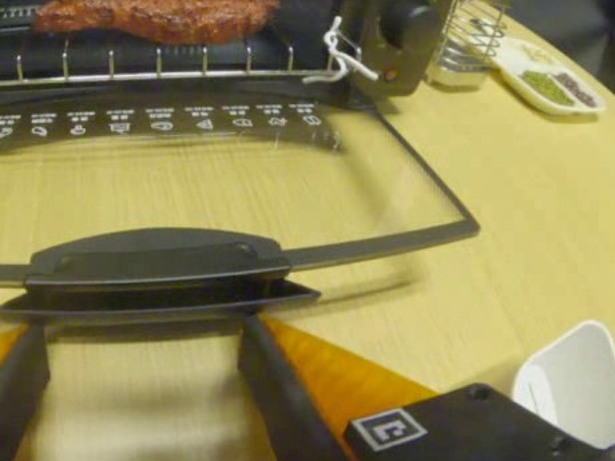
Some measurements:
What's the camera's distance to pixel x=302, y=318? 19.7 cm
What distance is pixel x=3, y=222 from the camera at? 17.6 cm
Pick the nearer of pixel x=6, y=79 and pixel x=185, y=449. pixel x=185, y=449
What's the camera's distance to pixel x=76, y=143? 22.4 cm
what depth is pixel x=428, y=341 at 20.5 cm
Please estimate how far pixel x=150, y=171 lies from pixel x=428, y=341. 18.4 cm
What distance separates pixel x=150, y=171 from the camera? 22.6 cm
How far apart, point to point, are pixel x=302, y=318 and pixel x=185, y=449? 8.3 cm
